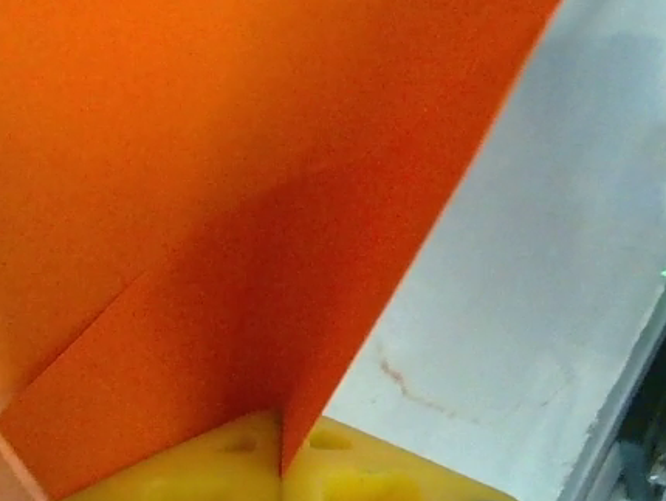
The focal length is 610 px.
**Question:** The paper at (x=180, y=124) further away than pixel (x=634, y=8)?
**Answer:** no

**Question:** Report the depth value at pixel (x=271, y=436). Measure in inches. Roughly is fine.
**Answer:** 3 inches

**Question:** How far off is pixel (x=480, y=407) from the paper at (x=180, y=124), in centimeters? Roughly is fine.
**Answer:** 12 centimeters

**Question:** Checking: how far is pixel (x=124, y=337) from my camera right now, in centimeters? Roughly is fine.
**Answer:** 7 centimeters

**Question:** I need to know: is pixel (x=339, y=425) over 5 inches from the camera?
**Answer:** no

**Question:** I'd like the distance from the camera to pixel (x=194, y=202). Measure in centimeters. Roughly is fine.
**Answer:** 8 centimeters

